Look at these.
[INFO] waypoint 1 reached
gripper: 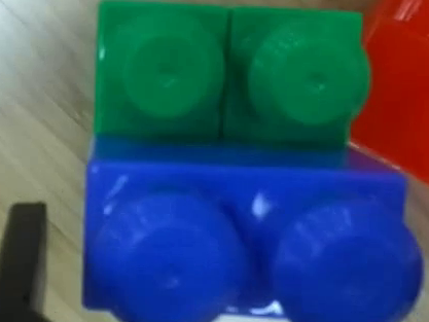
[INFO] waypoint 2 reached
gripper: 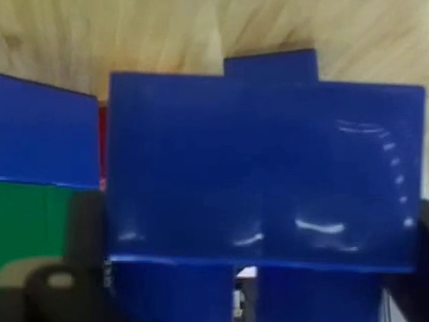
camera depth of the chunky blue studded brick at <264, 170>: 14 cm
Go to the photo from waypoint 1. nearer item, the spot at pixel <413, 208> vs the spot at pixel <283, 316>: the spot at pixel <283, 316>
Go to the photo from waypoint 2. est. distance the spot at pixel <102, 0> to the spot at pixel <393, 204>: 9 cm
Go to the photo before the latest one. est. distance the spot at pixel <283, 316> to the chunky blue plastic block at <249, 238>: 2 cm
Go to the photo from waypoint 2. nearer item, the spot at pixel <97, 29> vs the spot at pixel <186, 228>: the spot at pixel <186, 228>
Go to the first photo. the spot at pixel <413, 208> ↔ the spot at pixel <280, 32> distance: 13 cm
